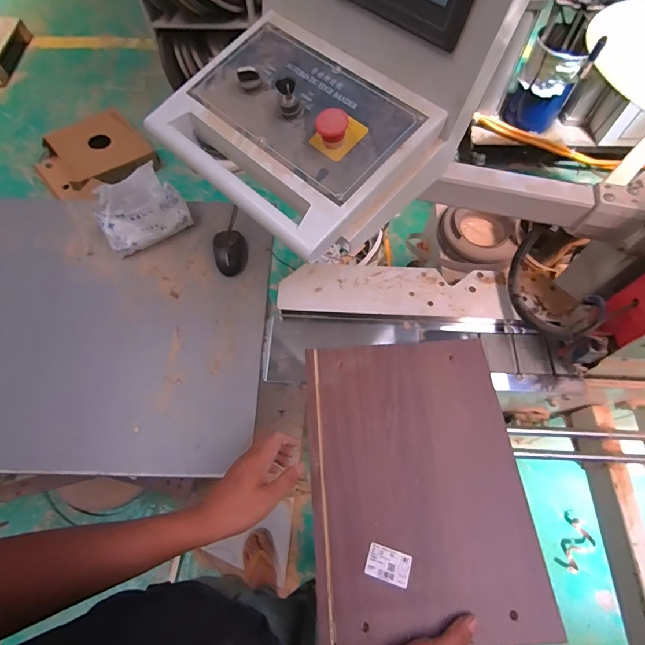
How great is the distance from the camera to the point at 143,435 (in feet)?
2.122

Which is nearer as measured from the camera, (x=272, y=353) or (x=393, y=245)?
(x=272, y=353)

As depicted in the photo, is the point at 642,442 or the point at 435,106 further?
the point at 642,442

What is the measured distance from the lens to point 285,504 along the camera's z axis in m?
1.368

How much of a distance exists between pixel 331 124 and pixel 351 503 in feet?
1.695

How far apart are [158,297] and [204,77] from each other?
424 millimetres

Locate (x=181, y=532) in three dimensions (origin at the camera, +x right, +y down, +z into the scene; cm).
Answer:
(-16.2, 24.2, 42.9)

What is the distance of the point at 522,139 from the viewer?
2038mm

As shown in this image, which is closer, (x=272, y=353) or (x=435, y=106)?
(x=435, y=106)

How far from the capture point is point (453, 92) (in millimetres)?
446

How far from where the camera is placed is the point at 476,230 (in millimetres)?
1195

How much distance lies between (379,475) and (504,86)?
2086 millimetres

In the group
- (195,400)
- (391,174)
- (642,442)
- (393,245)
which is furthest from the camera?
(393,245)

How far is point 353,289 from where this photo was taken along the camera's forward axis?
2.399 feet

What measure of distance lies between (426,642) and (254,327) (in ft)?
1.773

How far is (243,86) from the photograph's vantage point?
19.62 inches

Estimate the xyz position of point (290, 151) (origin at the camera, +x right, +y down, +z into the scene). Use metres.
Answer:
(-0.040, -0.211, 0.469)

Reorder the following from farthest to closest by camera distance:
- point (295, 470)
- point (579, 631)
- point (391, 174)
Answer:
point (579, 631), point (295, 470), point (391, 174)

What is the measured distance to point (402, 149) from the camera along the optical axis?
0.448m

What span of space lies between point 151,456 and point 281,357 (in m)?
0.274

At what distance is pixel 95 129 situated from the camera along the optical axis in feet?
6.413

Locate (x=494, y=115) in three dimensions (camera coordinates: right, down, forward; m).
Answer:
(0.906, -1.087, 2.001)

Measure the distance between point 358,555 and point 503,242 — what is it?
3.186 feet
